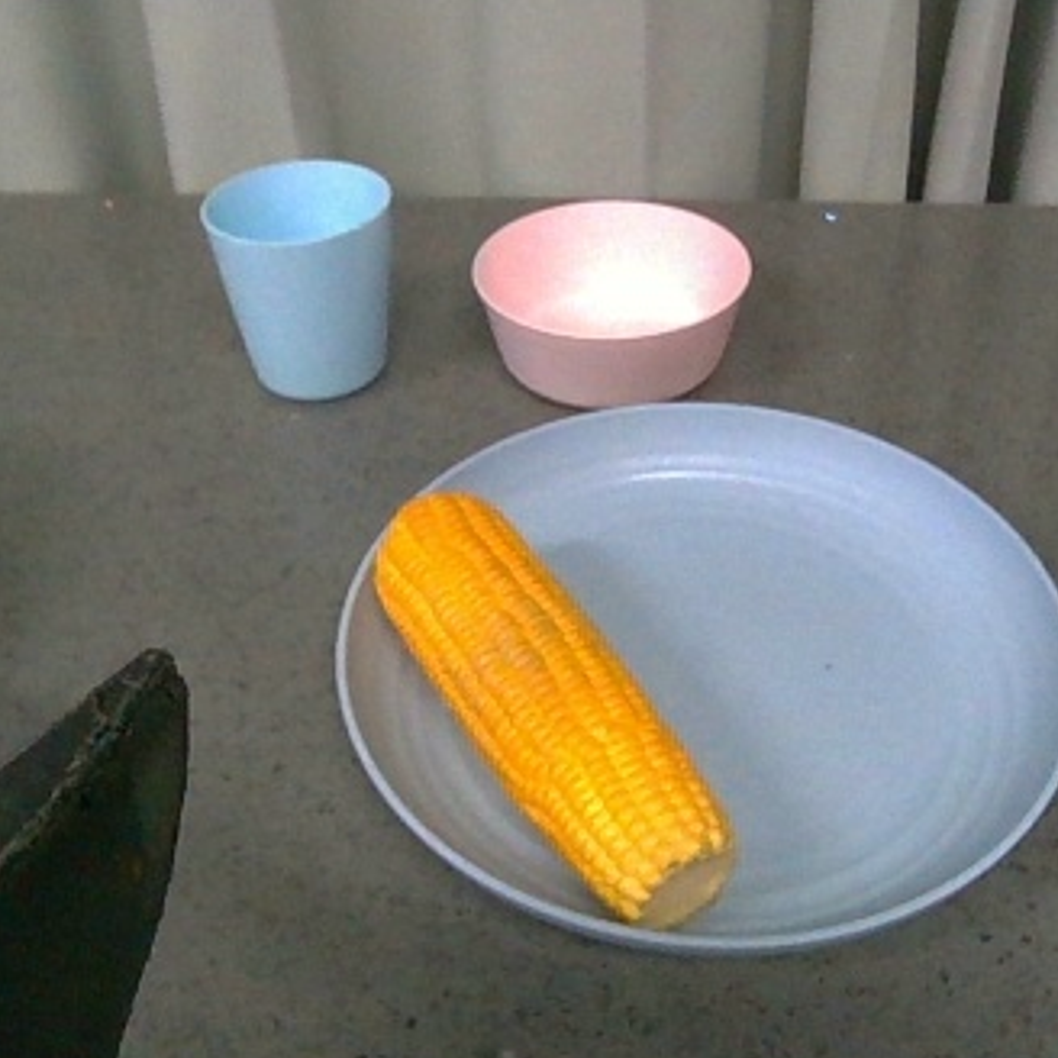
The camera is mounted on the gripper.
What is the camera-frame offset (left/right, up/down, forward/back) of the corn near x=553, y=708 relative to the plate near x=846, y=633? In mm, please. -> 94 to the left, then 4 down, then 84 back
From what you can see, is the corn near x=553, y=708 too wide to fit between fingers opened to 86mm? Answer yes or no. -> No
